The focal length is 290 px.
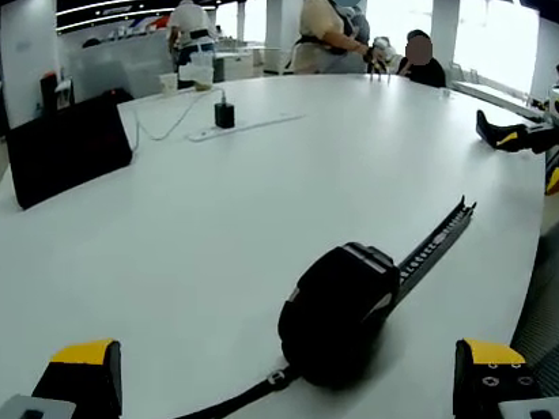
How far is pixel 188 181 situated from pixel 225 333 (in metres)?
0.27

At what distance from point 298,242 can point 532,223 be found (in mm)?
399

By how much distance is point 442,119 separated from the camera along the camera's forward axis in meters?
0.84

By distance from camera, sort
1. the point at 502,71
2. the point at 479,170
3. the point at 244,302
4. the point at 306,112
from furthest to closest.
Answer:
1. the point at 502,71
2. the point at 306,112
3. the point at 479,170
4. the point at 244,302

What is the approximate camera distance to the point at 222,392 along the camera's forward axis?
0.17m

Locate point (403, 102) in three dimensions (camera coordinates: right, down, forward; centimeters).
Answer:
(47.4, -41.6, 98.6)

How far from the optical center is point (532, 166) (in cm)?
55.9

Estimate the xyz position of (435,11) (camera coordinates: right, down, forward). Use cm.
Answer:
(298.0, -389.7, 401.4)

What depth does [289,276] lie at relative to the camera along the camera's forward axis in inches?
10.58

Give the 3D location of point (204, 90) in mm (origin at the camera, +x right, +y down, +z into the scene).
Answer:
(-292, -456, 1018)

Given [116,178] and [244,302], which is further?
[116,178]

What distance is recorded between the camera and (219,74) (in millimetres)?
3359

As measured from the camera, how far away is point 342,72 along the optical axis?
1.65 m

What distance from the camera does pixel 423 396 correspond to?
0.531 ft

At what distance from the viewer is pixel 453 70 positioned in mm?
3505

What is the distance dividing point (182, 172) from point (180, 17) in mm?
2624

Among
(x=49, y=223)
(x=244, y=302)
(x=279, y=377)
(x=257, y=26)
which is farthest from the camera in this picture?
(x=257, y=26)

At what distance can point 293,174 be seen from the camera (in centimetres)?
44.1

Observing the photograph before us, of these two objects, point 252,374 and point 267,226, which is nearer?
point 252,374

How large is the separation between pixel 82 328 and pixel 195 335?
112 millimetres

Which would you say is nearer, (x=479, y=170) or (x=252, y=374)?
(x=252, y=374)

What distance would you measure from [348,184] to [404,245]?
0.479ft

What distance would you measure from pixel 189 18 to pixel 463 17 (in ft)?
15.95
